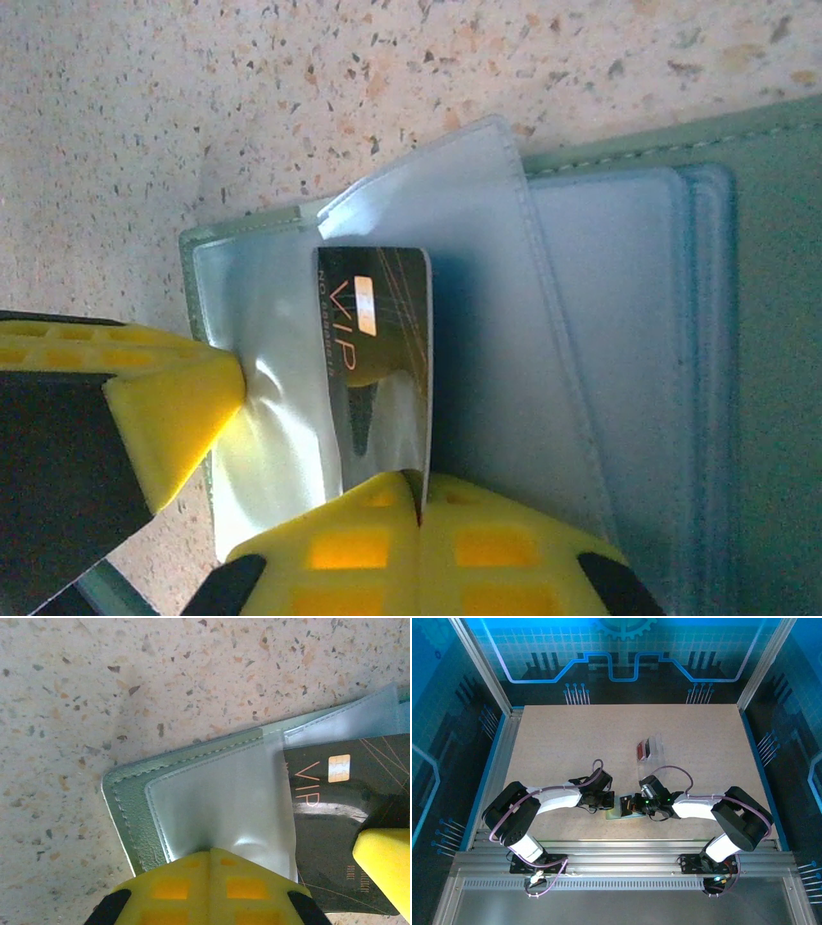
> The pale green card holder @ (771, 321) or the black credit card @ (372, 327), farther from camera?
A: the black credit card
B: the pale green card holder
A: the black credit card
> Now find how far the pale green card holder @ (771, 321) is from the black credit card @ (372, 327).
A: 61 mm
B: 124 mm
A: 61 mm
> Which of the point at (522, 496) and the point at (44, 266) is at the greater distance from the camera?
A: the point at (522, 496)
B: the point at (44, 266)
B: the point at (44, 266)
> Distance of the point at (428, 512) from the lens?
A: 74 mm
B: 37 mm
A: 74 mm
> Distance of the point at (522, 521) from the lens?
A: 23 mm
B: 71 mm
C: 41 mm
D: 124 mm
B: 71 mm
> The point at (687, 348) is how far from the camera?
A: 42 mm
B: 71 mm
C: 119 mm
B: 71 mm
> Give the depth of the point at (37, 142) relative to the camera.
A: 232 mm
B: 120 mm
A: 232 mm
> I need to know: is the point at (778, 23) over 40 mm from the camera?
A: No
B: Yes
B: Yes
